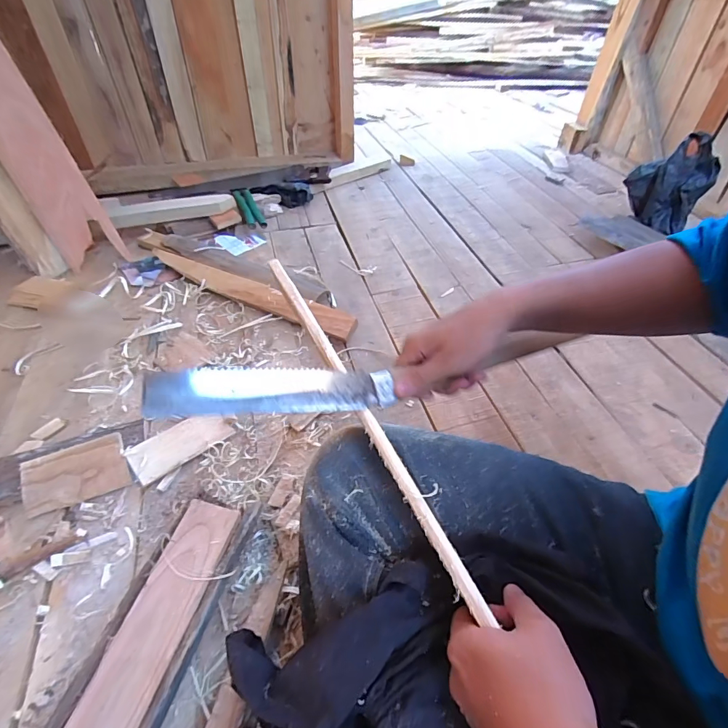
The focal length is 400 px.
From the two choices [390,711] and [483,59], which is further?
[483,59]

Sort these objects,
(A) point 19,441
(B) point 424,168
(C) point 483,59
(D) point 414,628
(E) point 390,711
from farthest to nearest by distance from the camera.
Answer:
(C) point 483,59
(B) point 424,168
(A) point 19,441
(D) point 414,628
(E) point 390,711

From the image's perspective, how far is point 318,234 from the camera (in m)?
1.055

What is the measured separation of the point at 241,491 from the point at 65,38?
4.321 ft

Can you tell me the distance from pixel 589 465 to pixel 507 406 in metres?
0.143

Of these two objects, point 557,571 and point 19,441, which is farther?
point 19,441

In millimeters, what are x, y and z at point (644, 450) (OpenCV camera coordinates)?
(428, 132, 614)

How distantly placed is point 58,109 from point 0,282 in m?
0.624

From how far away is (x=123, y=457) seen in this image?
0.550 m

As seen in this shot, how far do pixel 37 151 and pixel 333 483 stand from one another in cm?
96.5

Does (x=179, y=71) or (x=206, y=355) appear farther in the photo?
(x=179, y=71)

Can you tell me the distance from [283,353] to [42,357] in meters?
0.444

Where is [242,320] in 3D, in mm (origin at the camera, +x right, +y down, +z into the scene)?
(-244, -87, 808)

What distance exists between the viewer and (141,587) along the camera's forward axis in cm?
42.3

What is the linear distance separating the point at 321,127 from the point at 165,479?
121.4 centimetres

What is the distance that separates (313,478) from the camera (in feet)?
1.243

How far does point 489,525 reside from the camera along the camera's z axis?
340 mm

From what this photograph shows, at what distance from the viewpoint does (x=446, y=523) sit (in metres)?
0.339

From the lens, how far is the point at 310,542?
0.360 meters

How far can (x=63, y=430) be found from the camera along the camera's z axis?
0.620m

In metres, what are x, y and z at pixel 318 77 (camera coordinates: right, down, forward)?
(-0.143, -0.894, 1.257)

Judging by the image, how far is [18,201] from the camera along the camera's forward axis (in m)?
0.848

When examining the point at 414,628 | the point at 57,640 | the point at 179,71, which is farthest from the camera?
the point at 179,71
